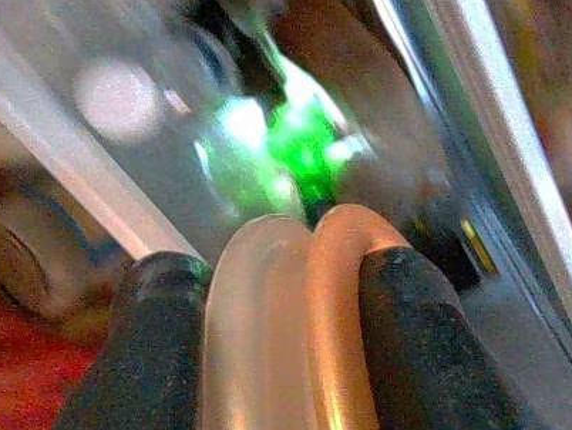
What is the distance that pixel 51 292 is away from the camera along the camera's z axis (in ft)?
1.202

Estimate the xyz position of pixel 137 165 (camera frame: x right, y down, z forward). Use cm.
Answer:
(-6.9, -2.3, 26.3)

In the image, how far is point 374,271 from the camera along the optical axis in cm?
8.8

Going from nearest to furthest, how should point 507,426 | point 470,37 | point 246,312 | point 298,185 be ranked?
point 507,426 < point 246,312 < point 470,37 < point 298,185

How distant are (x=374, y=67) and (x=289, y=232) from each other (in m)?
0.398

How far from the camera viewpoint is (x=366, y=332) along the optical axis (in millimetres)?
81

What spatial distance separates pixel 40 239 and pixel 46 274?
0.023 metres

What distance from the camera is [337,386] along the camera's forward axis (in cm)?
7.3

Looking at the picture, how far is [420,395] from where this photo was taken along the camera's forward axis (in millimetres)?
64

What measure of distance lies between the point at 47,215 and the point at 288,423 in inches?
13.38

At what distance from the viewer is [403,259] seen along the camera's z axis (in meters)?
0.088

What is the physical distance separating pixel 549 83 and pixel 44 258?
297 mm

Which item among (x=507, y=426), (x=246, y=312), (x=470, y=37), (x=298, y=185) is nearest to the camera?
(x=507, y=426)

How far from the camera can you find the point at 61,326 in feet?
1.296

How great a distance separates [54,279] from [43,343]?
58mm

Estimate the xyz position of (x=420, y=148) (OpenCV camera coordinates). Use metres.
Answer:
(0.121, -0.060, 0.538)

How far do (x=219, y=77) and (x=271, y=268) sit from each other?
9.39 inches

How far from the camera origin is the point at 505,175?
0.241 meters

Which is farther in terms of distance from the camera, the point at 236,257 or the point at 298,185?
the point at 298,185

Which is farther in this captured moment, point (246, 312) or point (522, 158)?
point (522, 158)

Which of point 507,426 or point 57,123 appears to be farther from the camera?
point 57,123

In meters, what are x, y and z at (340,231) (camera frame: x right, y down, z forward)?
(0.009, 0.003, 0.100)

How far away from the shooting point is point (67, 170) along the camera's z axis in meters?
0.227
